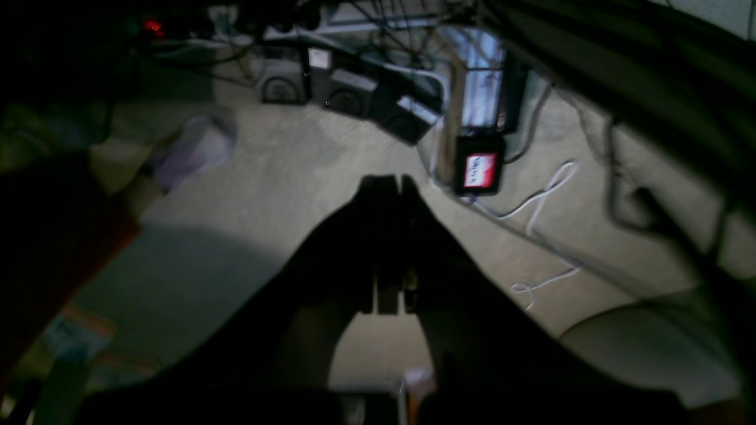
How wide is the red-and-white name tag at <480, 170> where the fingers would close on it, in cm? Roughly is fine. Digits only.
6
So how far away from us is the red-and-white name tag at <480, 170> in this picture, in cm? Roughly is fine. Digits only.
68
